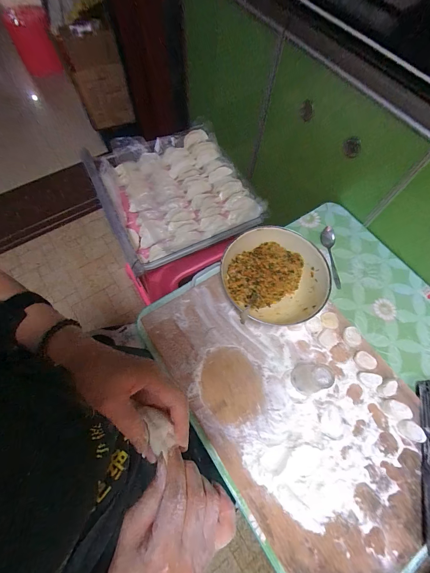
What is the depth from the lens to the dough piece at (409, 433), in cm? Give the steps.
Edge pixels: (399, 422), (424, 442)
Actual size across the view ≈ 5.6 cm
Apparent size = sqrt((424 - 399)^2 + (442 - 422)^2) = 32 px
Focal length ≈ 260 px
Distance from the camera = focal length * actual size / apparent size = 260 * 5.6 / 32 = 45.5 cm
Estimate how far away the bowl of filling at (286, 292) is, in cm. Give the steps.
Edge pixels: (220, 275), (331, 275)
Actual size across the view ≈ 22.5 cm
Apparent size = 331 - 220 = 111 px
Distance from the camera = focal length * actual size / apparent size = 260 * 22.5 / 111 = 52.7 cm
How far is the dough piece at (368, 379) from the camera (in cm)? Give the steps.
Edge pixels: (357, 375), (382, 382)
Actual size across the view ≈ 4.8 cm
Apparent size = sqrt((382 - 357)^2 + (382 - 375)^2) = 26 px
Distance from the camera = focal length * actual size / apparent size = 260 * 4.8 / 26 = 48.0 cm
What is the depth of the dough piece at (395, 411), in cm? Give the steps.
Edge pixels: (381, 403), (413, 417)
Actual size across the view ≈ 6.2 cm
Apparent size = sqrt((413 - 381)^2 + (417 - 403)^2) = 35 px
Distance from the camera = focal length * actual size / apparent size = 260 * 6.2 / 35 = 46.1 cm
